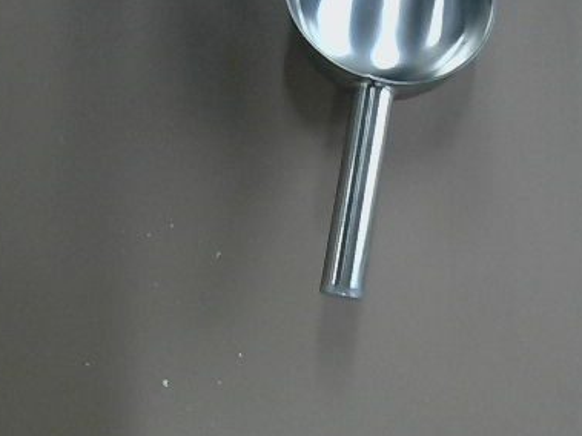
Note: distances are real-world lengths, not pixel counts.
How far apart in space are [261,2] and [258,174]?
8.3 cm

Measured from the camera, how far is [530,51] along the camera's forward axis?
0.355m

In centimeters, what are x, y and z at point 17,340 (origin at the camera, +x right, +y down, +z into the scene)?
(-12.4, 5.6, 33.7)

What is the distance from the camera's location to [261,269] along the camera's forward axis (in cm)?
34.3

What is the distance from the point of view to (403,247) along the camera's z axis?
1.137 feet

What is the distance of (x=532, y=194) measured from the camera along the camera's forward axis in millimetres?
351

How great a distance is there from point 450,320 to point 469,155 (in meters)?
0.083

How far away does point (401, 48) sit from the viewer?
1.066 feet

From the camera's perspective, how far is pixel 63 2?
34.8 cm

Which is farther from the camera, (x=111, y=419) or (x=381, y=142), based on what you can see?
(x=111, y=419)

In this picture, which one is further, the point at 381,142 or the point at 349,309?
the point at 349,309

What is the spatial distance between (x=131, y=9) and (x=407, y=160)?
0.488ft

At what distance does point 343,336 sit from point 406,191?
0.078m

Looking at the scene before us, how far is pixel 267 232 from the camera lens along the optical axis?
34.5 cm

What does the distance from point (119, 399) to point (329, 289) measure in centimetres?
11.9

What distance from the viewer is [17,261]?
1.113 feet

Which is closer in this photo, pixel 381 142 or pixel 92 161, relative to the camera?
pixel 381 142

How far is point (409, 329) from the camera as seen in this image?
344mm

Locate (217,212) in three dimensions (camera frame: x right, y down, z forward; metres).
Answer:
(-0.035, -0.002, 0.344)

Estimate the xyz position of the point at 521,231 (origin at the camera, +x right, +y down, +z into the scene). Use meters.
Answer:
(0.116, 0.006, 0.349)

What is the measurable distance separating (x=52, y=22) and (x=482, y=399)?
0.273m
